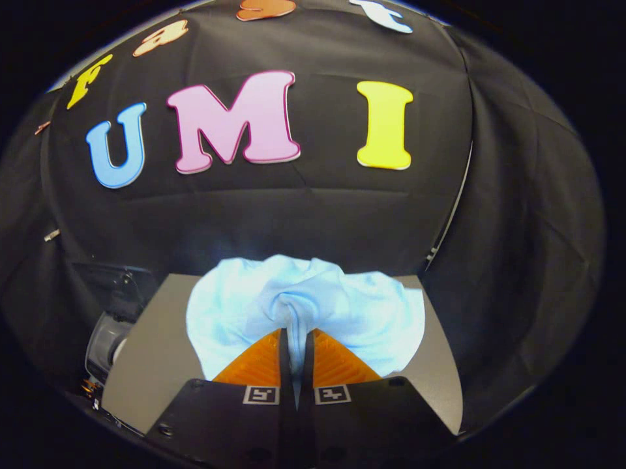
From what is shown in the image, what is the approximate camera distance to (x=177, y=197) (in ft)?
1.710

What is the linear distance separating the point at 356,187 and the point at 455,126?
1.331 ft

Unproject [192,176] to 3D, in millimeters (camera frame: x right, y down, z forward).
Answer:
(-322, -186, 494)

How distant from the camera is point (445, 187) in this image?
56.0cm

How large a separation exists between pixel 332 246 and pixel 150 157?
2.081 feet

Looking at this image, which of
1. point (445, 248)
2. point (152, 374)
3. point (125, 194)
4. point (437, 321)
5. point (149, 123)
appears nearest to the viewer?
point (152, 374)

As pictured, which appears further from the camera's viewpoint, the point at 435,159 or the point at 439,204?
the point at 439,204

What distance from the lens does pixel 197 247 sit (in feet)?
2.004

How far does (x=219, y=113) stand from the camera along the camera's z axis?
0.411m

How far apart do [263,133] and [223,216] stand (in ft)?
0.925

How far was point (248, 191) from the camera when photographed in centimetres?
53.5

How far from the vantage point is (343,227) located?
2.002 feet

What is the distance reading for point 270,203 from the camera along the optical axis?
1.830 ft

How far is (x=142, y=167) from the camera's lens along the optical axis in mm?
454

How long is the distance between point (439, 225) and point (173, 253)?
90.9cm

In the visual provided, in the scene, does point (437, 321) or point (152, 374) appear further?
point (437, 321)

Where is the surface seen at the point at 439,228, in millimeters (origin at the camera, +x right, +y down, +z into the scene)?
(434, -26, 639)

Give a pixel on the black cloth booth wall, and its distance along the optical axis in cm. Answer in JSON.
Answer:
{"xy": [268, 215], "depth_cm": 57.6}
